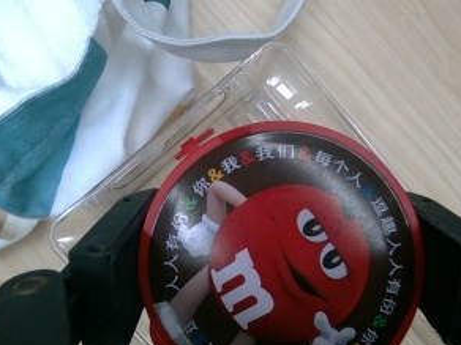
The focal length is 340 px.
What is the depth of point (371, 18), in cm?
26.7
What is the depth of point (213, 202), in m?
0.075
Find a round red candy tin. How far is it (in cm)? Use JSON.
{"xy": [281, 243], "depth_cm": 7.5}
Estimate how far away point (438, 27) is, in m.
0.272
